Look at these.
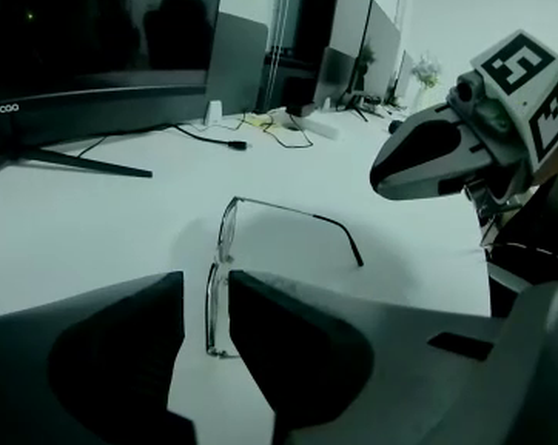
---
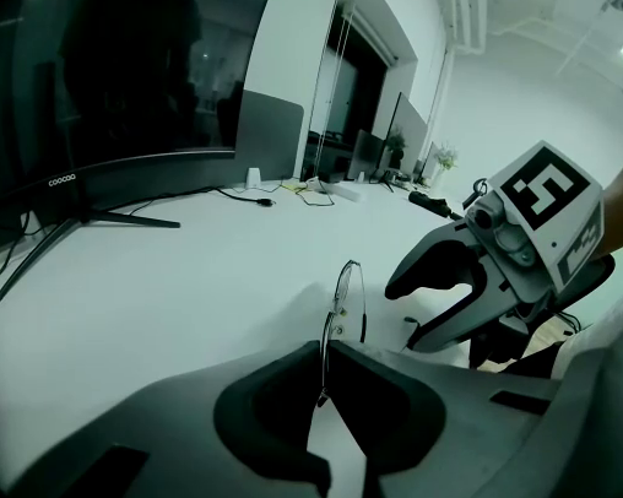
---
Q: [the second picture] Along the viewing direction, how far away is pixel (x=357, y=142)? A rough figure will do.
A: 31 inches
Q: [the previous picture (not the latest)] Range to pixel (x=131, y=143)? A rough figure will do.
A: 13 inches
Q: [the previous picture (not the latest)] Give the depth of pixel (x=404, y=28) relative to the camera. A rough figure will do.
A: 78 inches
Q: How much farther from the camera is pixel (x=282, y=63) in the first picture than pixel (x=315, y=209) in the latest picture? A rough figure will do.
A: 26 inches
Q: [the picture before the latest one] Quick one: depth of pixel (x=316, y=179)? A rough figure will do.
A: 16 inches
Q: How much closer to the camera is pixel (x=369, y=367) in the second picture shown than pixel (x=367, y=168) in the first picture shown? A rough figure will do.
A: 18 inches
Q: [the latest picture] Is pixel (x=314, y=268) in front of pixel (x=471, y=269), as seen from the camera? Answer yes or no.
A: no
